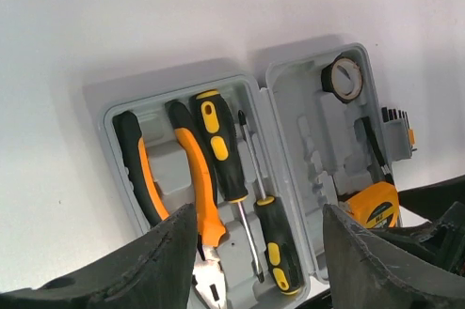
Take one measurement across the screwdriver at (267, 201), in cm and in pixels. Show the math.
Real size ≈ 15.5 cm
Opposite edges: (243, 112), (292, 294)
Size in the image = sqrt((292 - 243)^2 + (294 - 112)^2) = 188 px
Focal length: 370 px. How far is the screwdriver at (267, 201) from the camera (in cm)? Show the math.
Depth = focal length * real size / size in the image = 370 * 15.5 / 188 = 30.5 cm
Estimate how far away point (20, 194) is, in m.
0.222
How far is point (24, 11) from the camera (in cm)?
22.0
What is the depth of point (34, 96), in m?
0.224
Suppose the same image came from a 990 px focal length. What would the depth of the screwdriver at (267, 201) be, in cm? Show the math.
Depth = focal length * real size / size in the image = 990 * 15.5 / 188 = 81.6 cm
